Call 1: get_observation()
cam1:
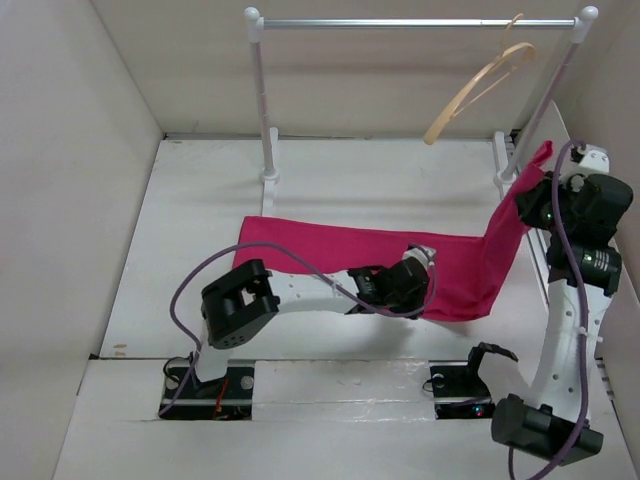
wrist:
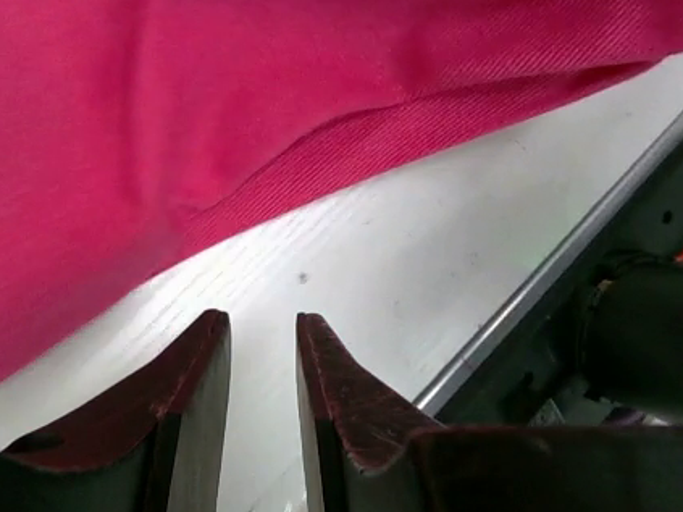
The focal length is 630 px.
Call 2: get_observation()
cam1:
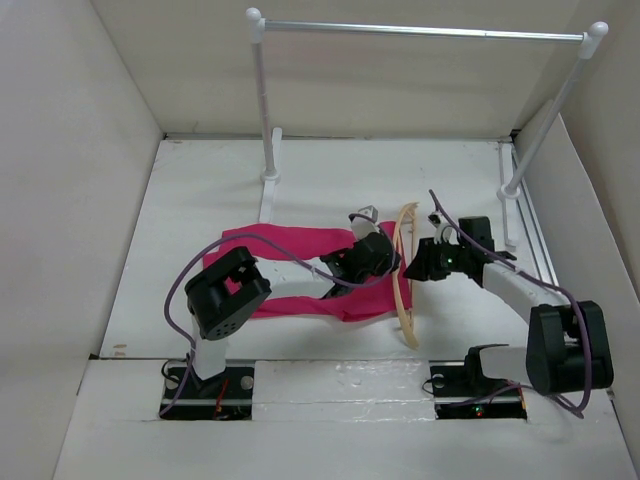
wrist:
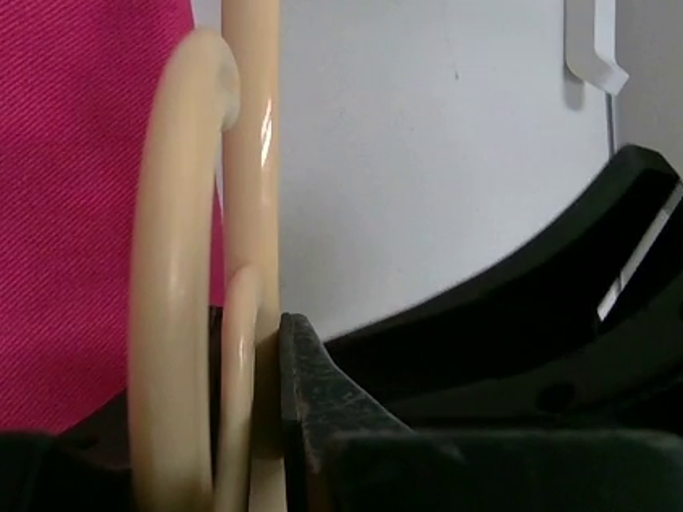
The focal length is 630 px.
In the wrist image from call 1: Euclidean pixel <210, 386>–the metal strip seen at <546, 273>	0.194 meters
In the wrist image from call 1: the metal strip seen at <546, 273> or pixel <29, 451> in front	pixel <29, 451>
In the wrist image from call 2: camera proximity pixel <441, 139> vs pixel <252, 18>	pixel <252, 18>
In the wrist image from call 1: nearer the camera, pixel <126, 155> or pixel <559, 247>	pixel <126, 155>
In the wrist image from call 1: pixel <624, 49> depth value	0.239 meters
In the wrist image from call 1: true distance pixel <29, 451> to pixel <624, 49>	0.240 meters
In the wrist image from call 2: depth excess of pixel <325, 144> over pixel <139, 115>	0.084 meters
